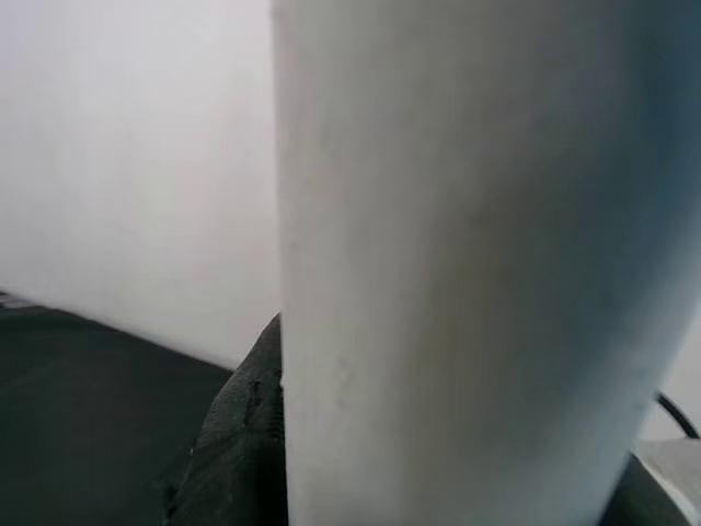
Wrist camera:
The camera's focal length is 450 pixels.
I want to know how far the spot seen at [461, 275] is from the camera. In millimeters, please. Roughly is fine.
=> approximately 100 mm
What's the range from the camera to pixel [399, 389] (millimeters)? Roughly is fine.
=> approximately 73 mm
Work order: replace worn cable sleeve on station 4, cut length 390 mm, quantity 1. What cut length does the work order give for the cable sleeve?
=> 390 mm
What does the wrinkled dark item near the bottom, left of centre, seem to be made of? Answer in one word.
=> Fabric
In terms of distance to the camera, which is greater: pixel [420, 243] or pixel [432, 386]?
=> pixel [420, 243]
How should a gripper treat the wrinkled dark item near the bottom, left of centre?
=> Grip it gently, without snagging it
Quick one: pixel [498, 228] or pixel [338, 436], which is farther out from the camera?
=> pixel [498, 228]
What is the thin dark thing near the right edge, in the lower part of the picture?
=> A curved black cable-like strip
